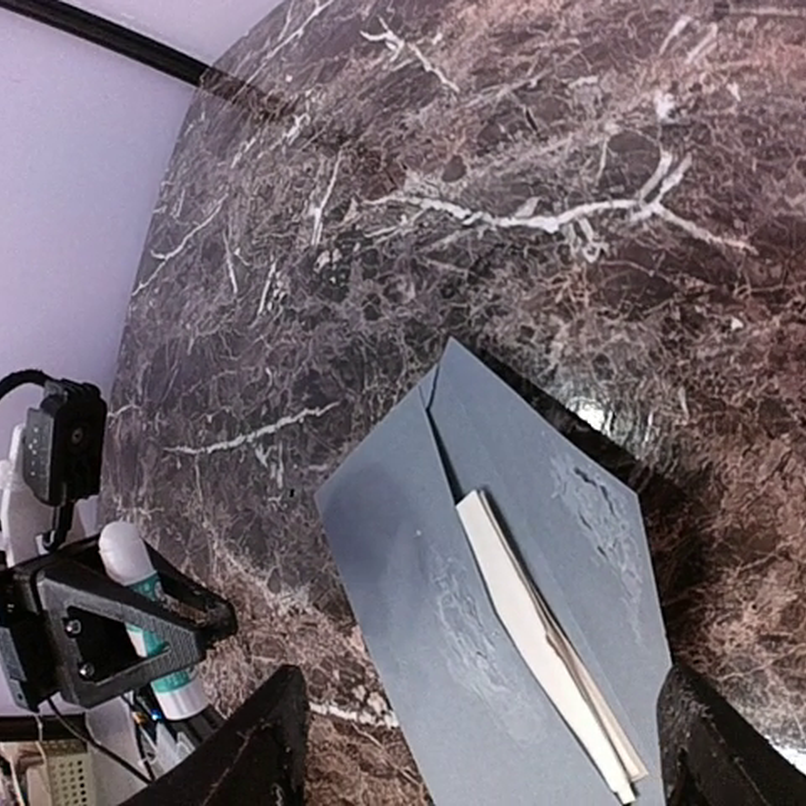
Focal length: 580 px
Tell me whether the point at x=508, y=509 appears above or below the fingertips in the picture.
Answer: The point at x=508, y=509 appears above the fingertips in the picture.
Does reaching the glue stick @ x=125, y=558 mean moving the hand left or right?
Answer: Left!
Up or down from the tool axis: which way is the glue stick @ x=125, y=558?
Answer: Go down.
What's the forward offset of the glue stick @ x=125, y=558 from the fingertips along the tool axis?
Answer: Roughly 95 millimetres ahead of the tips.
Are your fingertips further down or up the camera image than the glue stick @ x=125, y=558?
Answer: The fingertips are further down in the camera image.
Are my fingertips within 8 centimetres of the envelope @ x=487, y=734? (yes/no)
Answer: no
